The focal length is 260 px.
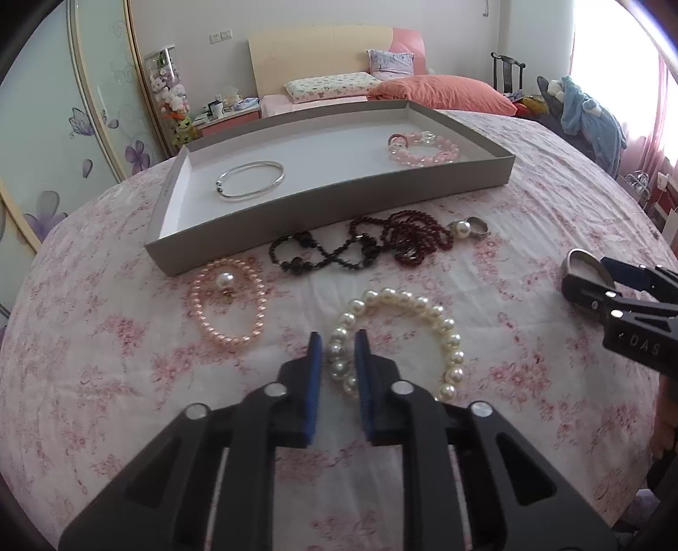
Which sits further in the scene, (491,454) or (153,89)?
(153,89)

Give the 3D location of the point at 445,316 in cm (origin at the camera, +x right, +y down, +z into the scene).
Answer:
(5.9, 2.2, 13.3)

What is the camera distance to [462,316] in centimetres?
13.3

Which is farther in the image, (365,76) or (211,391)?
(365,76)

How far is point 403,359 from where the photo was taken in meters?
0.12

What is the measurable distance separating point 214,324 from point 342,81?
74.98 inches

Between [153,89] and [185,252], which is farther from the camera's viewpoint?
[153,89]

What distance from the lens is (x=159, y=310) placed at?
147mm

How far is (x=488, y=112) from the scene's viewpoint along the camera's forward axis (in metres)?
0.95

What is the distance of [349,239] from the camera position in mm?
166

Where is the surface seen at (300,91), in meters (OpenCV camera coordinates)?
(-0.246, -1.205, 1.376)

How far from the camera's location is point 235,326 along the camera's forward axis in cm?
13.8

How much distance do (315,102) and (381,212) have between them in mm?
1613

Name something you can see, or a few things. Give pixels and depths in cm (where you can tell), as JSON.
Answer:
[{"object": "grey tray", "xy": [322, 208], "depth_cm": 16.8}, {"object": "white pearl bracelet", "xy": [394, 335]}]

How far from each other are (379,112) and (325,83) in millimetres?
1553

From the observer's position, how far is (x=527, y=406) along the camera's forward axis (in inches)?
3.75

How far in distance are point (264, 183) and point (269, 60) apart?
1.97 metres

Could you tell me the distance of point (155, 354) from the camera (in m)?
0.13
